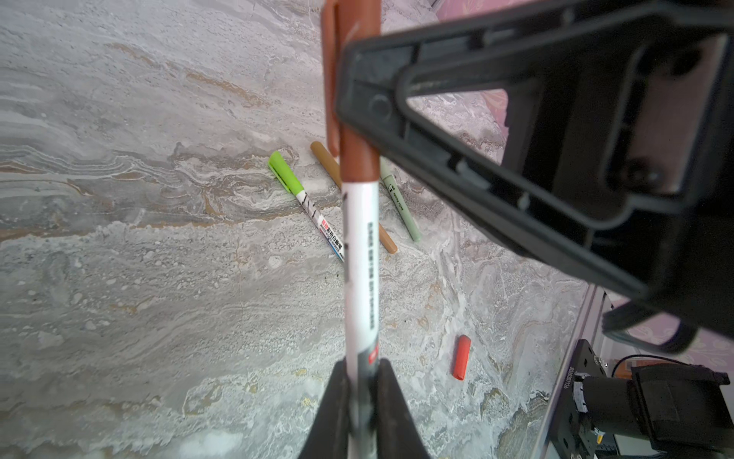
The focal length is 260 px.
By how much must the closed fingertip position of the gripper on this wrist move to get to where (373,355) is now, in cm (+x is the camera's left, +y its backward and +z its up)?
(-0.3, 1.5, 1.2)

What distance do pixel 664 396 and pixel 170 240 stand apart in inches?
20.38

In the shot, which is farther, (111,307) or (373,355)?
(111,307)

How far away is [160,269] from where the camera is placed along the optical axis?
0.173 m

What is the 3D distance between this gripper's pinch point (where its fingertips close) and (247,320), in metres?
0.129

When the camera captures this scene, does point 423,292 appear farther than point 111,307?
Yes

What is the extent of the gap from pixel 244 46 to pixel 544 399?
542mm

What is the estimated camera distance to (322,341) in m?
0.213

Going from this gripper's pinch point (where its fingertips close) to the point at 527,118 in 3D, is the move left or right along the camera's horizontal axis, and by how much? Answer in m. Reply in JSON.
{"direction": "right", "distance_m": 0.052}

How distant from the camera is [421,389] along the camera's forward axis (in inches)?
9.75

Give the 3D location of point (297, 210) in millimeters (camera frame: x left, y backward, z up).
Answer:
(63, -241, 13)

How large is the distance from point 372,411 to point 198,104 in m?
0.257

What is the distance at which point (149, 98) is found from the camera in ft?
0.674

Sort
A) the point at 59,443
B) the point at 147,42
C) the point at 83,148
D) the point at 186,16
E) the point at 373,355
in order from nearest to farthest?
the point at 373,355, the point at 59,443, the point at 83,148, the point at 147,42, the point at 186,16

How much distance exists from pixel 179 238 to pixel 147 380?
3.29 inches

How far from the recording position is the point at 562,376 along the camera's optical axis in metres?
0.381

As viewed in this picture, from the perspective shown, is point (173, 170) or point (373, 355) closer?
point (373, 355)

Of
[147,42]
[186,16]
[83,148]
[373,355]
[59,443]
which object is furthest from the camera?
[186,16]

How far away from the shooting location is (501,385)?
0.307m

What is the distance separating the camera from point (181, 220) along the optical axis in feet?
0.619

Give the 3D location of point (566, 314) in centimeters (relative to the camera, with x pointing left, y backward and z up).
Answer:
(-35.5, -45.0, -14.6)

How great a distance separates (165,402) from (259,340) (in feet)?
0.191

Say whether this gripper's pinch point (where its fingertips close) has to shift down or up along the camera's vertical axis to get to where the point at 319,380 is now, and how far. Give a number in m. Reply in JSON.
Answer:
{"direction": "down", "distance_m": 0.063}

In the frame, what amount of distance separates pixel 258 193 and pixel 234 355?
12.0 cm

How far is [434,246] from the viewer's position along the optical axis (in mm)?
327

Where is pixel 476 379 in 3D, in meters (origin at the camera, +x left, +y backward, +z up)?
(-0.127, -0.289, -0.162)

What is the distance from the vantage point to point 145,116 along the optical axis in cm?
19.9
